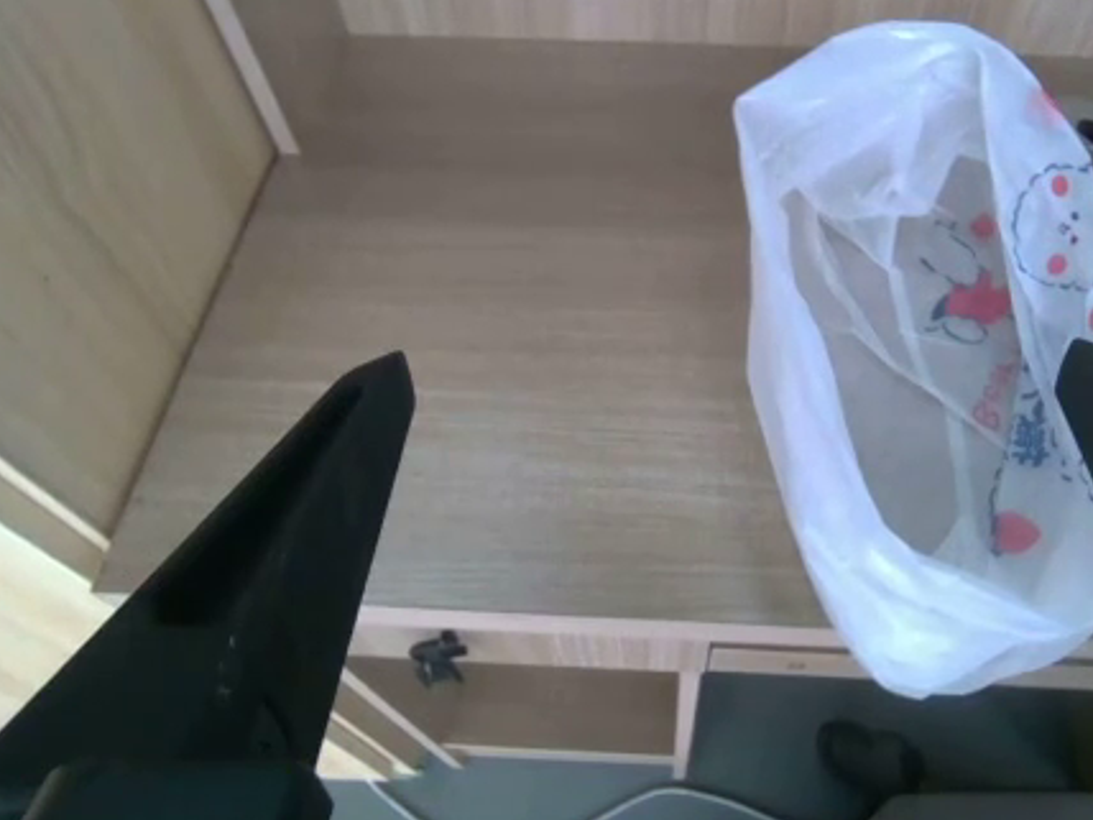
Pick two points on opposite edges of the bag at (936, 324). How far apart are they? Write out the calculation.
Real size ≈ 33.6 cm
Edges: (921, 24), (955, 690)
Size in the image = √((955 − 921)² + (690 − 24)²) = 667 px
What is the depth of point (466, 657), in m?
0.489
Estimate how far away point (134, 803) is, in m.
0.063
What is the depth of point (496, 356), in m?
0.483
